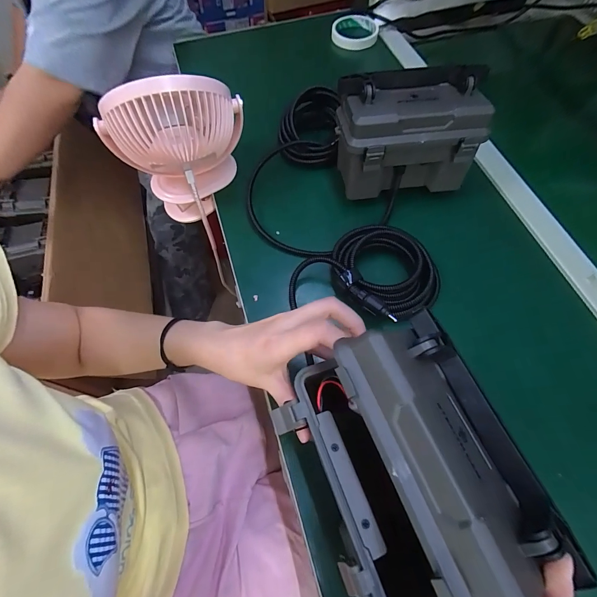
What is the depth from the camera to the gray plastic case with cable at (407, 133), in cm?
42.1
